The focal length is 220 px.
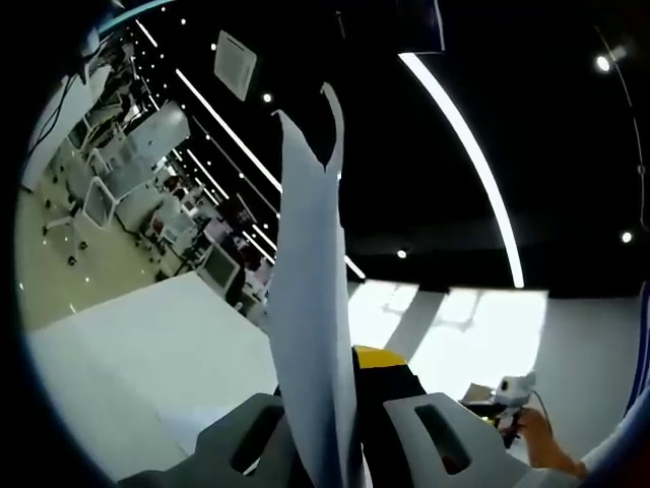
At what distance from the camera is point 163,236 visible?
2.317 meters

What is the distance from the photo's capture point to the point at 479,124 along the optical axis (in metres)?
1.449

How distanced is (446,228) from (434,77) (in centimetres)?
196.0

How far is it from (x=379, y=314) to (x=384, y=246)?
135.6 cm

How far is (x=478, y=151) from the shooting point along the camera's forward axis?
4.433 ft

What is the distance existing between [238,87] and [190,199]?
2.337 meters

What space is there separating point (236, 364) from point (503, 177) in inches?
95.50

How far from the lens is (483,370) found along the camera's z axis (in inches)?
73.43

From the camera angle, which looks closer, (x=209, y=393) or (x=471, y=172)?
(x=209, y=393)

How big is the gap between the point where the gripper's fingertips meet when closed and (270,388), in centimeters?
33.2

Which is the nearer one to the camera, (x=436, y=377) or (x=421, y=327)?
(x=436, y=377)

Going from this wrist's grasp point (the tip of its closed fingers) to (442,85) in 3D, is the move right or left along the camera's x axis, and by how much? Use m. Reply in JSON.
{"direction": "right", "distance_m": 0.727}

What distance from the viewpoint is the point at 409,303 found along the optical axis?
3.742 m

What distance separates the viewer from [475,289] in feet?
9.440

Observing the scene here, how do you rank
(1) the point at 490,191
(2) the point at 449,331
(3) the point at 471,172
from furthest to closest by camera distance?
(2) the point at 449,331 → (3) the point at 471,172 → (1) the point at 490,191

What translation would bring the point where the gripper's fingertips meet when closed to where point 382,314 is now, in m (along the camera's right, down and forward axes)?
(0.724, 1.306, 3.866)

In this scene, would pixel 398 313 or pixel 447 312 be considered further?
pixel 398 313

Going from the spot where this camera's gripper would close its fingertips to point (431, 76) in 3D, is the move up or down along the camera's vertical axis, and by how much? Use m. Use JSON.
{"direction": "up", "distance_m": 1.289}

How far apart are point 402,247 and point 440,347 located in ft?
5.388

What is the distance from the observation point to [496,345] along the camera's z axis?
1.993 meters

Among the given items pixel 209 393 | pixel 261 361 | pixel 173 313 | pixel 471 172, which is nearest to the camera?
pixel 209 393

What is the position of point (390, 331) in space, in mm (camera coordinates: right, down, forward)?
(796, 1531, 3508)

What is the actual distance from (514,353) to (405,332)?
181.2cm

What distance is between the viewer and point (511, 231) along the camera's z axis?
5.309ft

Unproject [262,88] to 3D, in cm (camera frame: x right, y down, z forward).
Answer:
(-128.9, -242.3, 249.3)

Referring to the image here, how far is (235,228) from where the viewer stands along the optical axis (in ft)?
8.947

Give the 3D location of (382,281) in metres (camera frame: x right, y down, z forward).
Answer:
(0.843, 0.821, 4.792)
